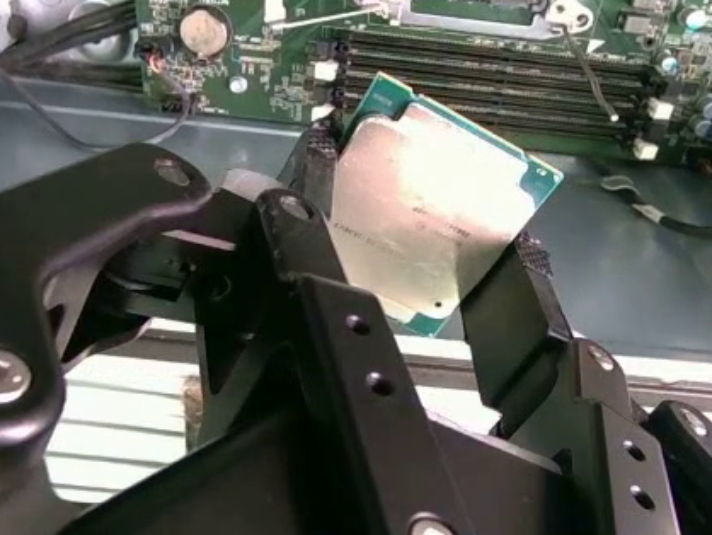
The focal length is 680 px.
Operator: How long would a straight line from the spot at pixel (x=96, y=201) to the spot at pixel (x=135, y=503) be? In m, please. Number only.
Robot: 0.045
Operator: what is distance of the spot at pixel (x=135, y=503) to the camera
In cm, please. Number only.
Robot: 6.2
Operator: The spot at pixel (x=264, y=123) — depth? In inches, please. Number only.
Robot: 12.5
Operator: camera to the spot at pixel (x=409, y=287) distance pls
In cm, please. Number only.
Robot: 15.6
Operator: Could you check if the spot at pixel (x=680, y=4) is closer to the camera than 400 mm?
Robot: Yes.
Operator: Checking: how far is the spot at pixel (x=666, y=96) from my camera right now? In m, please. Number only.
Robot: 0.283
